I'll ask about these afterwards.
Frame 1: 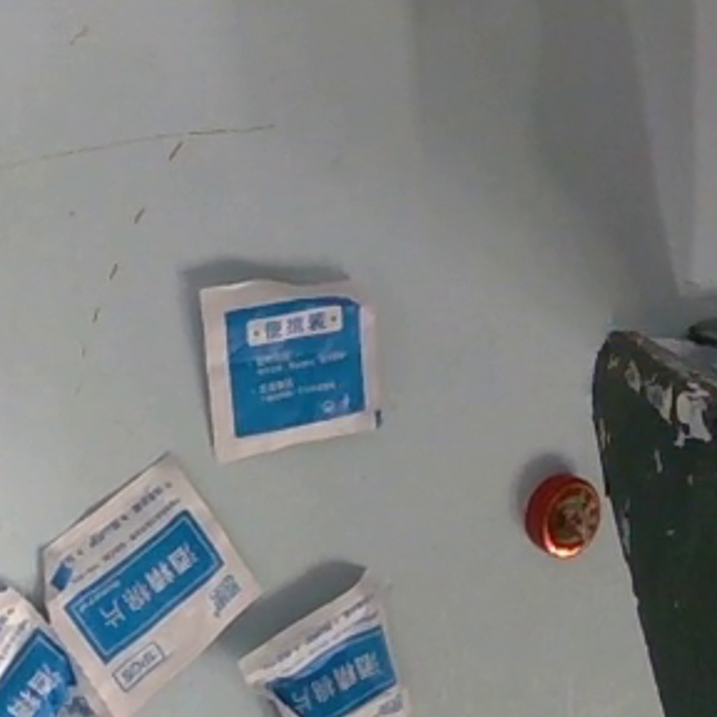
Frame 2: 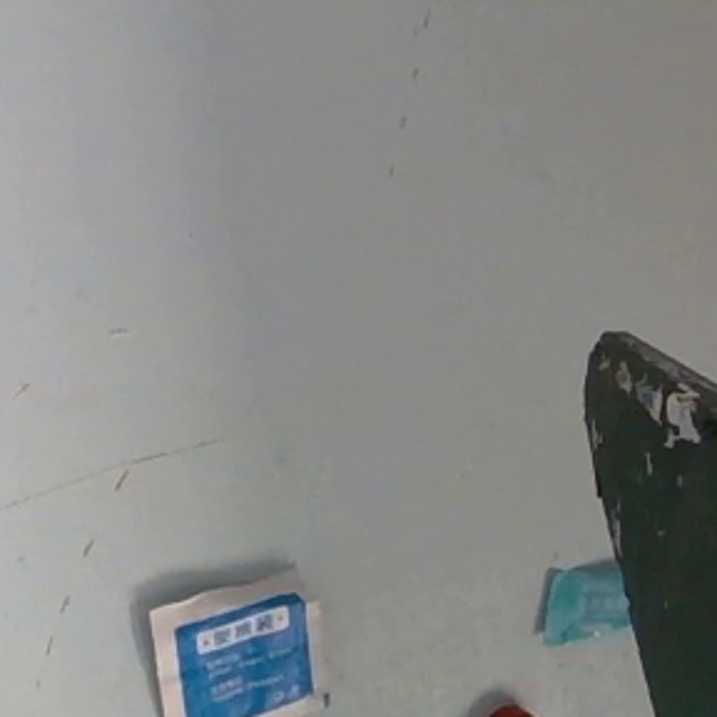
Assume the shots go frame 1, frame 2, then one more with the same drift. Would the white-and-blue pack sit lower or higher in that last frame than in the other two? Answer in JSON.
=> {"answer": "lower"}
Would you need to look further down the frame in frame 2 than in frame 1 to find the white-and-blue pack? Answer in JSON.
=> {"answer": "yes"}
